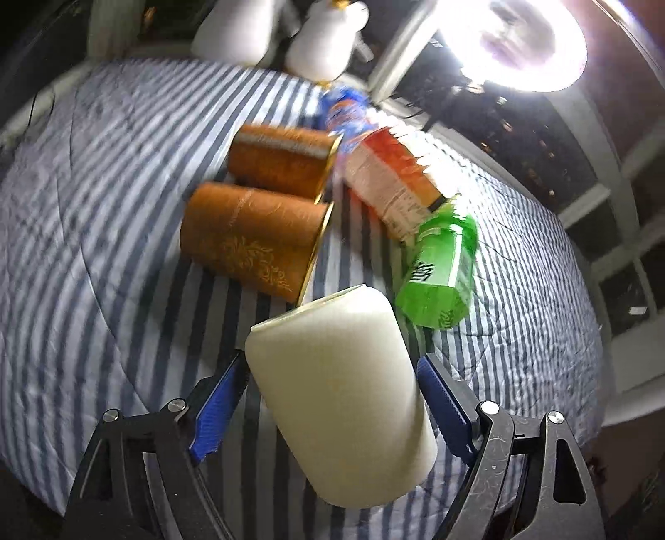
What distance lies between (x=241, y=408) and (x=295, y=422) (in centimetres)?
7.5

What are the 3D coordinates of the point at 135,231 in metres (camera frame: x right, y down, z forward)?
(-0.163, -0.041, 0.161)

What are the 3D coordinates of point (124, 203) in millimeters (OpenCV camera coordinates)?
(-188, -70, 164)

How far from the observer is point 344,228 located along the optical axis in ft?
0.82

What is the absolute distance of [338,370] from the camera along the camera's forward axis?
9.4 centimetres

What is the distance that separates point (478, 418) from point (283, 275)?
0.12 meters

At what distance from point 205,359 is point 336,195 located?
0.21 meters

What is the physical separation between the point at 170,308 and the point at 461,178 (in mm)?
518

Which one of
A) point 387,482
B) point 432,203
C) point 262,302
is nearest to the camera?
point 387,482

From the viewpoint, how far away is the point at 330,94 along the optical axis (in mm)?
280

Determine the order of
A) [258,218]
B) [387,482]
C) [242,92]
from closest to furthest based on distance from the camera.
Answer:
[387,482] → [258,218] → [242,92]

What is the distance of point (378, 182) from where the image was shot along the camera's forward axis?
0.752 ft

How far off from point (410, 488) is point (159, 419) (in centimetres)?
11.3

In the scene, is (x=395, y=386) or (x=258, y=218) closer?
(x=395, y=386)

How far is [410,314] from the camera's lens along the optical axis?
208 millimetres

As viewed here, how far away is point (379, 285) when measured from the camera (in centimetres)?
23.6

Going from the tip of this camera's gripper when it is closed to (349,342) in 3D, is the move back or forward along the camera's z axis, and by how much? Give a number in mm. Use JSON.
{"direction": "back", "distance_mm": 33}

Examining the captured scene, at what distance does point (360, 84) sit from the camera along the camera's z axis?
0.48 meters

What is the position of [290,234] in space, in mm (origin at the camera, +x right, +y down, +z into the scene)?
(-24, -26, 138)

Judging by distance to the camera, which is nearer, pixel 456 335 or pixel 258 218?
pixel 258 218

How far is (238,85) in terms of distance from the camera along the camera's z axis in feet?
0.99

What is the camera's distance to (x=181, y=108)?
0.784 feet

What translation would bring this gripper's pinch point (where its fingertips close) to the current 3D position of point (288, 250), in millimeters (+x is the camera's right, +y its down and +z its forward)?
(-25, -52, 7)

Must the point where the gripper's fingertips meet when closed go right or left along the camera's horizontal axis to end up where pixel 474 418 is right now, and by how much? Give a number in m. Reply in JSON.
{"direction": "right", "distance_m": 0.047}

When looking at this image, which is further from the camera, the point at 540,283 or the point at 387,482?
the point at 540,283

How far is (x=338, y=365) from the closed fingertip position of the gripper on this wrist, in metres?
0.04

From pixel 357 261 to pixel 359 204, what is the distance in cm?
7.6
